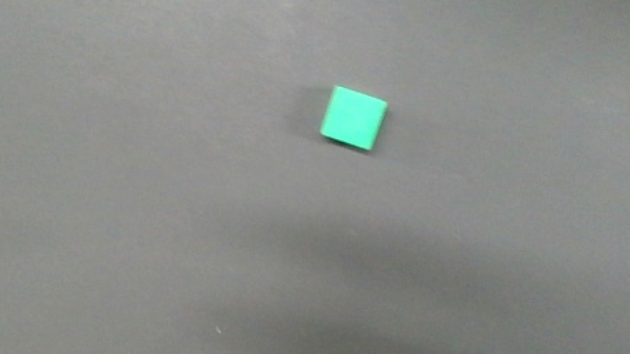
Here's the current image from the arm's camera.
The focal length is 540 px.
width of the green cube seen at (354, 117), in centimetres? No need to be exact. 4 cm
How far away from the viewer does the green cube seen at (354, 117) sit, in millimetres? 380 mm
